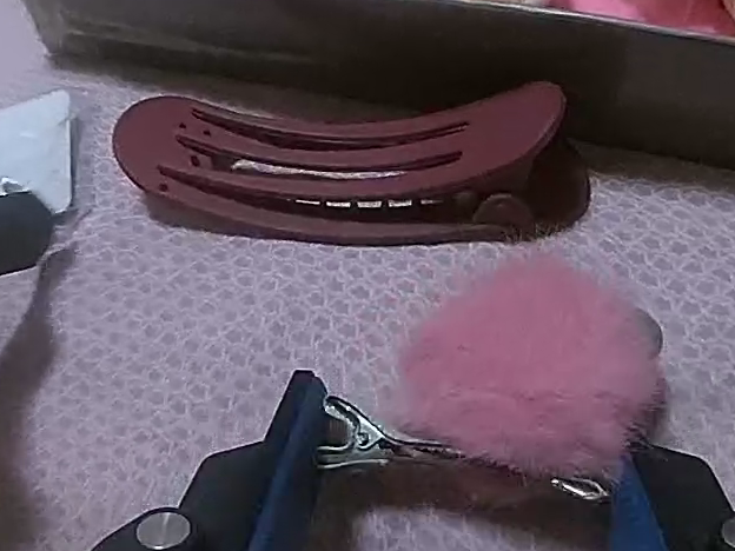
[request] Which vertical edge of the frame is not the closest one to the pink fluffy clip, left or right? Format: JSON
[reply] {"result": "left"}
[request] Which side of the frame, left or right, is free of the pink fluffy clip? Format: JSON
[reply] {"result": "left"}
